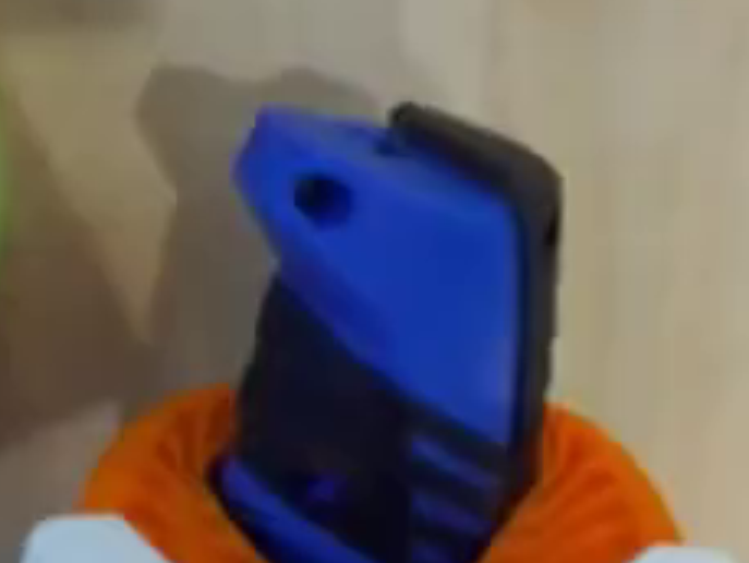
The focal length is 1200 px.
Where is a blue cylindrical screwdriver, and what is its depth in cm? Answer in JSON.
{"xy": [397, 400], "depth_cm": 15.4}
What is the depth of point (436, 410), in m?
0.153
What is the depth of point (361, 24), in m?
0.202
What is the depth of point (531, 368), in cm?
15.2
